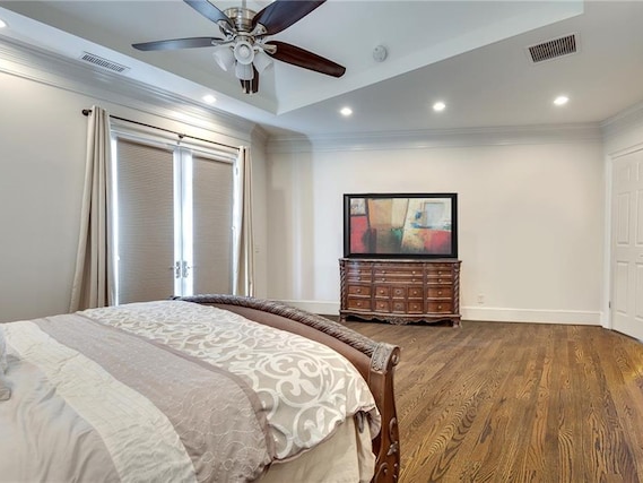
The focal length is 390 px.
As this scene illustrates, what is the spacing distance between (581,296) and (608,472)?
391 cm

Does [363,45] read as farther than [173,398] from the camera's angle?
Yes

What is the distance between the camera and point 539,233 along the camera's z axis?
5.34 metres

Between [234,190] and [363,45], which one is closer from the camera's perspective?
[363,45]

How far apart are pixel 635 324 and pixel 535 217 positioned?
174 centimetres

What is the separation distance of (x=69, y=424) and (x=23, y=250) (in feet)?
9.78

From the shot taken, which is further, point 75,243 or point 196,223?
point 196,223

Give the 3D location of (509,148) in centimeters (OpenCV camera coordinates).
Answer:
(268, -132, 543)

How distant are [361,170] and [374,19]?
2718mm

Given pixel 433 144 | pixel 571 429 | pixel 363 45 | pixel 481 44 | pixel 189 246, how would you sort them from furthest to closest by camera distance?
1. pixel 433 144
2. pixel 189 246
3. pixel 363 45
4. pixel 481 44
5. pixel 571 429

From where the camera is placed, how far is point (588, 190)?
5139 millimetres

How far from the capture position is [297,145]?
20.4ft

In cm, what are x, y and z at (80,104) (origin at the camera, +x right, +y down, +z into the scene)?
(-221, -126, 365)

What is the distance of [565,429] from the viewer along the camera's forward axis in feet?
7.71

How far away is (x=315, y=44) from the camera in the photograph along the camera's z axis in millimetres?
3849

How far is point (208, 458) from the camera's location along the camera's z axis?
1.02m

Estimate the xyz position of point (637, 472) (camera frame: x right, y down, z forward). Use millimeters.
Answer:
(1624, 1183, 1923)

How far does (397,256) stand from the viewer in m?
5.48

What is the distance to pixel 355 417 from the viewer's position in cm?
142

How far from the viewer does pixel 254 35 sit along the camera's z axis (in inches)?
95.6

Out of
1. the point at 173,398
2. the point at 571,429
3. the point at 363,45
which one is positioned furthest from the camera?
the point at 363,45

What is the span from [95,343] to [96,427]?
0.79 meters

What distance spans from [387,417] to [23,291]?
10.6ft
